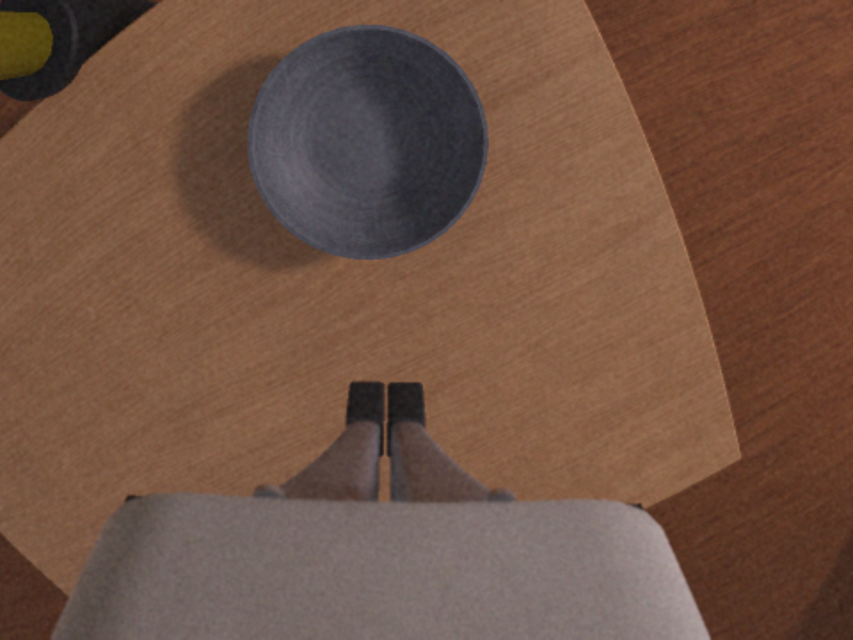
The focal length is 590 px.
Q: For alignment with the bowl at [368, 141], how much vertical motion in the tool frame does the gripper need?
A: Up by 0.7 cm
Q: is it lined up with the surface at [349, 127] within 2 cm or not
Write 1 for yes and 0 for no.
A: 0
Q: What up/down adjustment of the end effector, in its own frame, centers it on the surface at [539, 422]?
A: Down by 23.6 cm
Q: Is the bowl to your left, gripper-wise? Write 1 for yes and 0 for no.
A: 1
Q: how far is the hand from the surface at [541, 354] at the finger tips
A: 37.1 cm
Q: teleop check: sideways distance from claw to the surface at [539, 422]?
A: Right by 13.2 cm
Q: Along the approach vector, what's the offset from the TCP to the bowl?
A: 30.5 cm
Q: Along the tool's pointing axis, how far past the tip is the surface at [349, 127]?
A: 30.5 cm
